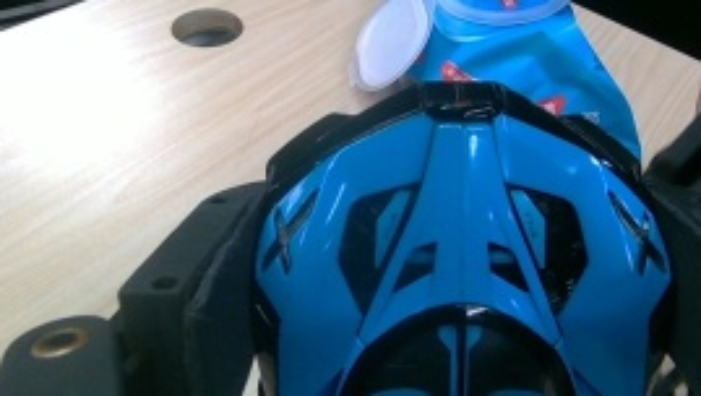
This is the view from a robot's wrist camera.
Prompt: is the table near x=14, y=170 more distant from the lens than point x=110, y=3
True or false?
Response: False.

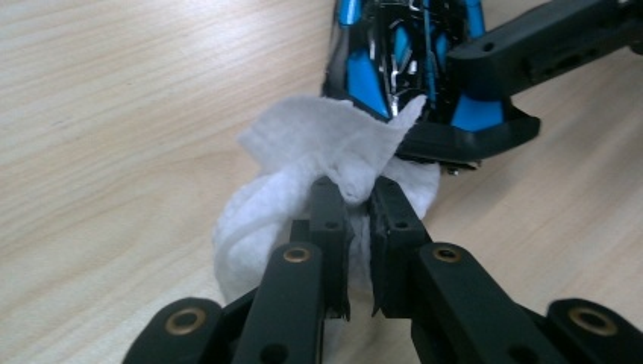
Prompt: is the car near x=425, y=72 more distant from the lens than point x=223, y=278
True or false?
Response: True.

